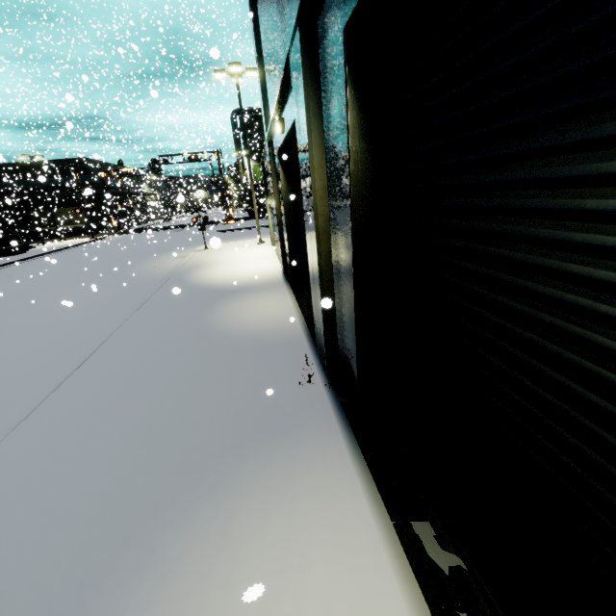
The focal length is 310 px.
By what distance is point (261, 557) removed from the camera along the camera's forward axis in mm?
2756

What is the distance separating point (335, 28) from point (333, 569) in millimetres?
4950

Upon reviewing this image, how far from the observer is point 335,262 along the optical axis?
172 inches

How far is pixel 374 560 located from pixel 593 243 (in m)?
2.87

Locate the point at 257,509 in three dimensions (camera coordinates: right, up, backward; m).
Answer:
(-0.52, -2.09, -3.19)

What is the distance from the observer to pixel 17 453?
14.0 ft

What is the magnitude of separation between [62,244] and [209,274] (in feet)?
106

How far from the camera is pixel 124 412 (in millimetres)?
4941

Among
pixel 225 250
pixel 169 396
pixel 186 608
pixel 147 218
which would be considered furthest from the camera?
pixel 147 218

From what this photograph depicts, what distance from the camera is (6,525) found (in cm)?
329

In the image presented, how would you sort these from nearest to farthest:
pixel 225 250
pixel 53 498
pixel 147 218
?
1. pixel 53 498
2. pixel 225 250
3. pixel 147 218

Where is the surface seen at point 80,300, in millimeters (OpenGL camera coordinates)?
(-9348, 296, -12648)

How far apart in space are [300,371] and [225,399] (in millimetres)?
1385

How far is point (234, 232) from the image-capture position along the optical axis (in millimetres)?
32938

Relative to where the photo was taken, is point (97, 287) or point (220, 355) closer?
point (220, 355)

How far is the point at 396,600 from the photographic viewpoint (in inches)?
94.0

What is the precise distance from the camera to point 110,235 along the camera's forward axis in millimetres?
41812

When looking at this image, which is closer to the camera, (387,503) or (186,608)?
(186,608)

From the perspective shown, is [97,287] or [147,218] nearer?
[97,287]

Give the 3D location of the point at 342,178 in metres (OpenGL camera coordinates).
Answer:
(0.39, 1.46, -3.48)

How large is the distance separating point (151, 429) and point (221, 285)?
7850mm

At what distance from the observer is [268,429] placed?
4.26 m

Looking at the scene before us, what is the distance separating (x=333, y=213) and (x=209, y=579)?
159 inches
